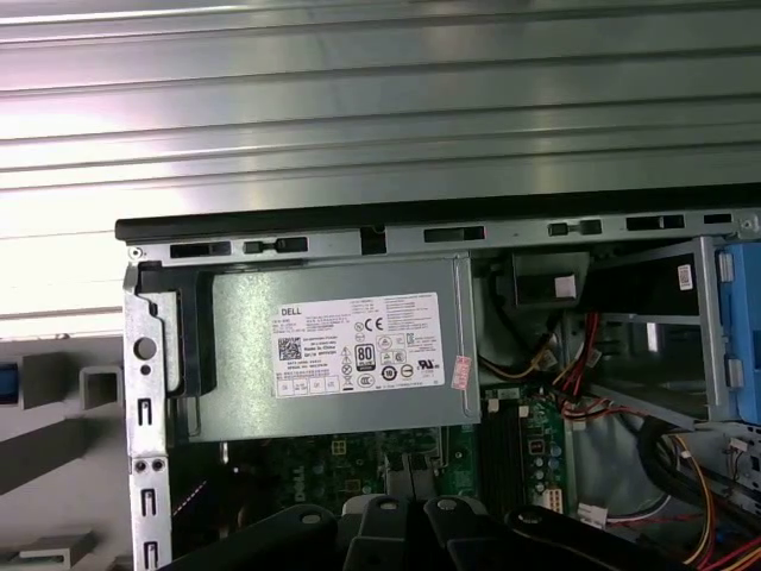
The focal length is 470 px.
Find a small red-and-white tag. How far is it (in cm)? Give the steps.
Pixel: (463, 368)
Opposite edges: (459, 389), (464, 355)
Size in pixels = sqrt((464 - 459)^2 + (389 - 355)^2) = 34 px
True size ≈ 1.6 cm
Depth = focal length * true size / size in pixels = 470 * 1.6 / 34 = 22.1 cm
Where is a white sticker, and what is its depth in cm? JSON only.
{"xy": [357, 349], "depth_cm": 21.5}
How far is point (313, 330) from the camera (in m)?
0.21
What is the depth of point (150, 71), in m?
0.38
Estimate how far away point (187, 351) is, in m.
0.20
